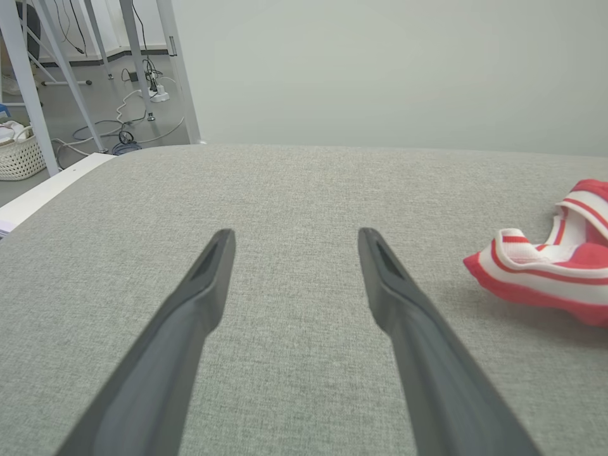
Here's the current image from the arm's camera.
Prompt: If you measured straight from the spot at pixel (383, 103) to the basket @ (1, 158) with a ruler, what would you get?
A) 50.2 in B) 34.3 in
Response: A

Prompt: Need the closer of the basket @ (1, 158) and the spot at pixel (282, 205) to the camera.
A) the basket @ (1, 158) B) the spot at pixel (282, 205)
Response: B

Prompt: From the camera, how far is the spot at pixel (383, 103)?
A) 10.6 in B) 23.3 in C) 4.8 in
Response: B

